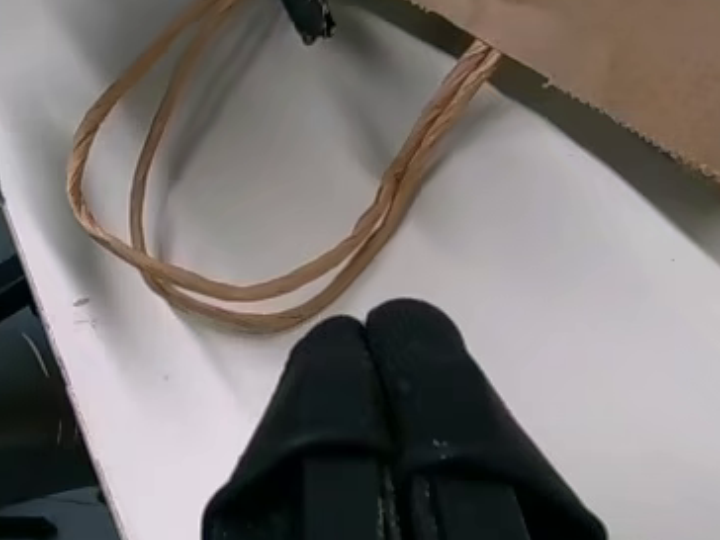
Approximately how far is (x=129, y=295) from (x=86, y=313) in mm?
11

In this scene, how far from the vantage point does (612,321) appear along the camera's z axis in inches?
5.84

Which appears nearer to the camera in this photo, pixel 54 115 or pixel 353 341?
pixel 353 341

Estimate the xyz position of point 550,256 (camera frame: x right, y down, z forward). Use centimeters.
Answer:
(3.7, -0.3, 15.7)

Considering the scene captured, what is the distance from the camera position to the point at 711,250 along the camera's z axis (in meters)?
0.150

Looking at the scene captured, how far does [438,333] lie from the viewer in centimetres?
8.3

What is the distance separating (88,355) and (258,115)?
0.070 m

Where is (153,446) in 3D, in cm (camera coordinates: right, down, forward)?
(-4.3, 3.7, 15.9)

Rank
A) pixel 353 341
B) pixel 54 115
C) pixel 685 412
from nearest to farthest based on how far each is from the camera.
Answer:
pixel 353 341 → pixel 685 412 → pixel 54 115

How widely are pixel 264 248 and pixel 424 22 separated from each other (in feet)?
0.230

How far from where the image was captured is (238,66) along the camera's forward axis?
0.653ft

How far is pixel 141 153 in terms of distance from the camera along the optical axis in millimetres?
192

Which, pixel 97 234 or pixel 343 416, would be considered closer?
pixel 343 416

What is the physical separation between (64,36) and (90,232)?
7.6 cm

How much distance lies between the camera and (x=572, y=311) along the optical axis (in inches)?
5.93

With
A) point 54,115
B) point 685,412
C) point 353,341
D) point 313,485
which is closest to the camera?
point 313,485

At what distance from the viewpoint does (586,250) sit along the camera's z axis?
15.5cm

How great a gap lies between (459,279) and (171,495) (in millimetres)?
72

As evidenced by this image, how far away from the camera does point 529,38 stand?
6.73 inches

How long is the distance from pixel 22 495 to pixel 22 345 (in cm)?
8.0

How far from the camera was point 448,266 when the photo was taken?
0.161m

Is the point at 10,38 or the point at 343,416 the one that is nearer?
the point at 343,416

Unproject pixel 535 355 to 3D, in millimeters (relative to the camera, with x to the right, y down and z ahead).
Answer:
(32, 16, 148)
